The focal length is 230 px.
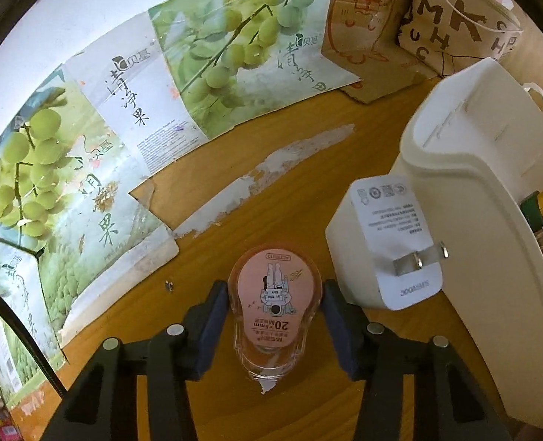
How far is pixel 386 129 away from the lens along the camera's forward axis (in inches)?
6.56

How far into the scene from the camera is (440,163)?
70 mm

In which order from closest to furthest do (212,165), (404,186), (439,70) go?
(404,186)
(212,165)
(439,70)

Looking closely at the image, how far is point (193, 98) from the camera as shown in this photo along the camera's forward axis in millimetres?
163

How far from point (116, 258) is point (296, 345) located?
0.131m

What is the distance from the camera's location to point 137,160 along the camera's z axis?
0.522 ft

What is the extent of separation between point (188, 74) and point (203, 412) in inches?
9.18

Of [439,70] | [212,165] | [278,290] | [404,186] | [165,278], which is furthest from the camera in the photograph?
[439,70]

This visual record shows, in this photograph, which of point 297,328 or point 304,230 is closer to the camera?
point 297,328

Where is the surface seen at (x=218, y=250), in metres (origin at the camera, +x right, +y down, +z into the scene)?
(-0.032, 0.018, 0.135)

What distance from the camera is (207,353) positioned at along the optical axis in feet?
0.242

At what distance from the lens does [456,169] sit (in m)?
0.063

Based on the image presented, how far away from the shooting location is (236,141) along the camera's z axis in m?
0.163

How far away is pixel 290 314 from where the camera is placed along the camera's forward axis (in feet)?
0.333

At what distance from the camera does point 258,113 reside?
172 mm

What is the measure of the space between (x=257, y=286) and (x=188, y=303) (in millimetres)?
49

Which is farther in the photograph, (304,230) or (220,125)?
(220,125)

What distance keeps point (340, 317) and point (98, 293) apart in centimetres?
15.7

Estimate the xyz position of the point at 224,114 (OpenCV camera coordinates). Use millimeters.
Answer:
(-39, -88, 172)

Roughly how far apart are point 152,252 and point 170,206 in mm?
33

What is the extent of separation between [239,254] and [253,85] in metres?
0.150

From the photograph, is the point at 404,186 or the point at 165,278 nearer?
the point at 404,186

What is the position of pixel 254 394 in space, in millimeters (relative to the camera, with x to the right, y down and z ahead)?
(-10, 100, 104)
